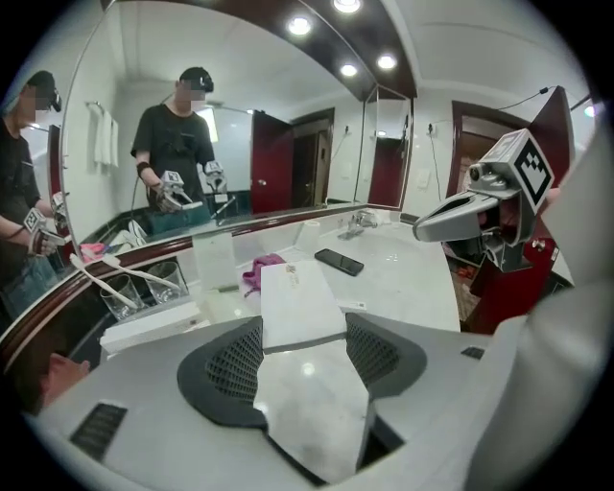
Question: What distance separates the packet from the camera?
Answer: Close to 11.7 centimetres.

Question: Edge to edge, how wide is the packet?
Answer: Maybe 6.4 centimetres.

